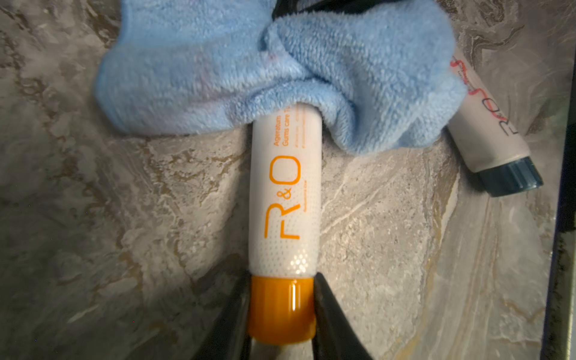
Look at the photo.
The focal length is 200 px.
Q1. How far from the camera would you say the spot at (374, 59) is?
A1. 0.087 metres.

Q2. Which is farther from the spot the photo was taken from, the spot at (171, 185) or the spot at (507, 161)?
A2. The spot at (507, 161).

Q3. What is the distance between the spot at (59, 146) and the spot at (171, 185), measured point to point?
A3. 0.056 metres.

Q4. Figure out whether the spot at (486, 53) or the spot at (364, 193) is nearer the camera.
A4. The spot at (364, 193).

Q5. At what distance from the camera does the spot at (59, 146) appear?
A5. 0.099 metres.

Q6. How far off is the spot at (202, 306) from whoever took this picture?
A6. 0.097 metres.

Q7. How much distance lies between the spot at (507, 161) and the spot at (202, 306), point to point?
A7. 0.199 metres.

